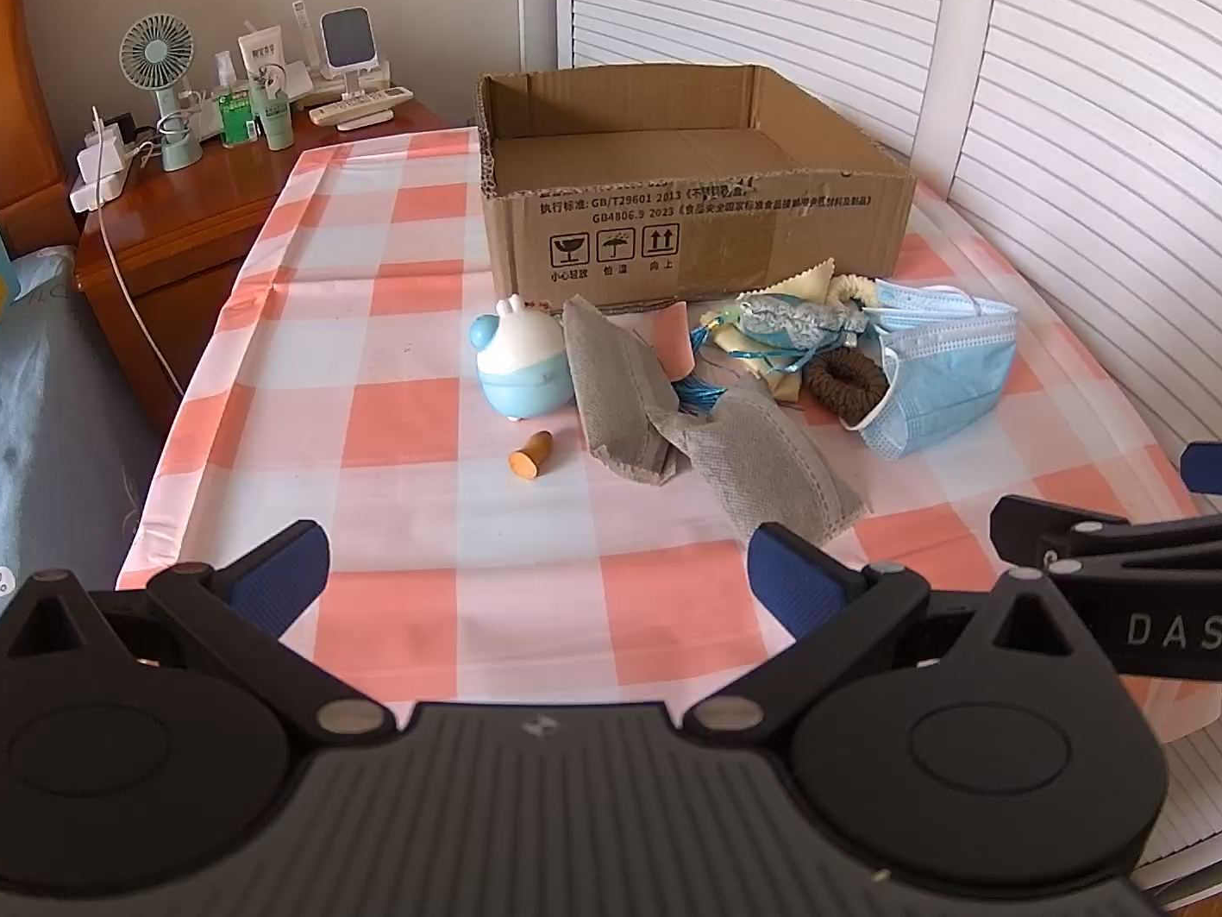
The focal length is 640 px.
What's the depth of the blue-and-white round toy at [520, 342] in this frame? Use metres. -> 0.277
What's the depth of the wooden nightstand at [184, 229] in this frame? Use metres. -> 0.594
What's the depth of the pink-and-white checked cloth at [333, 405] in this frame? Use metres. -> 0.313
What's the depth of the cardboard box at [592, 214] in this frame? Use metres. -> 0.313
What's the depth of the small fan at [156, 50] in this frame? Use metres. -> 0.632
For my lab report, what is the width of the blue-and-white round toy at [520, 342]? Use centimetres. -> 4.0
